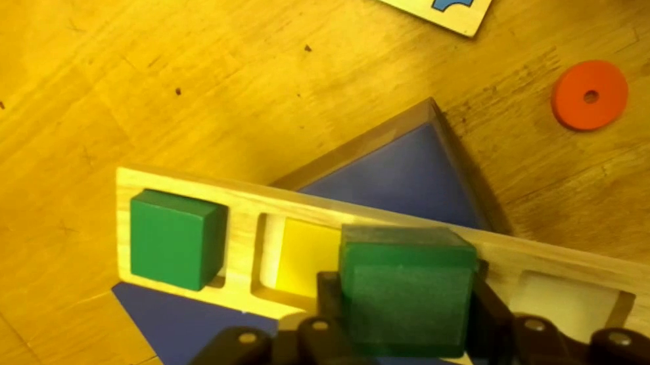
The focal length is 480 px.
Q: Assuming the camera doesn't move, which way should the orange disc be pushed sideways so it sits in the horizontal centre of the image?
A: Left
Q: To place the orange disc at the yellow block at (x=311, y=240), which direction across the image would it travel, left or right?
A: Left
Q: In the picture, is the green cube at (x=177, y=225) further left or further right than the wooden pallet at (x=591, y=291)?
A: Left
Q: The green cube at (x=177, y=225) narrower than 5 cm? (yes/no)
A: Yes
